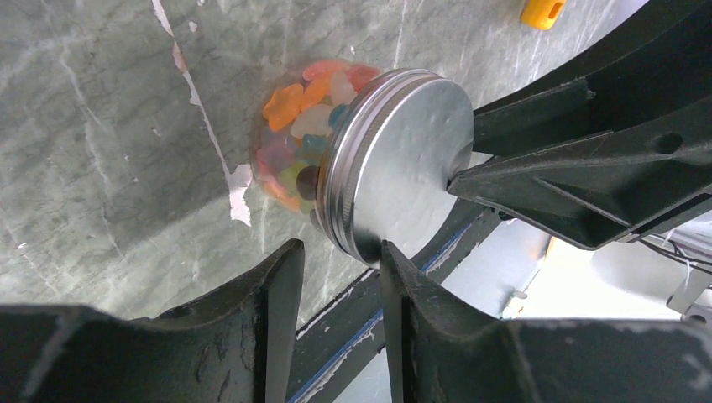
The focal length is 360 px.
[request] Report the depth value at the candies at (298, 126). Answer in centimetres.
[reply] I'd say 14.6 centimetres.
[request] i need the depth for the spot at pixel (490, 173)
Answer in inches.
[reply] The depth is 6.2 inches.
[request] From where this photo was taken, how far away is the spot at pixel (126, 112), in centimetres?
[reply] It's roughly 12.2 centimetres from the lens.
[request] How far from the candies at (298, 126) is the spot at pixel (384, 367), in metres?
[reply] It comes to 0.320 metres.
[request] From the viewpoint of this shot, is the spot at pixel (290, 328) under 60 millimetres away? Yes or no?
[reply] No
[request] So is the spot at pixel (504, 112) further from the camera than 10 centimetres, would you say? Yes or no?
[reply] Yes
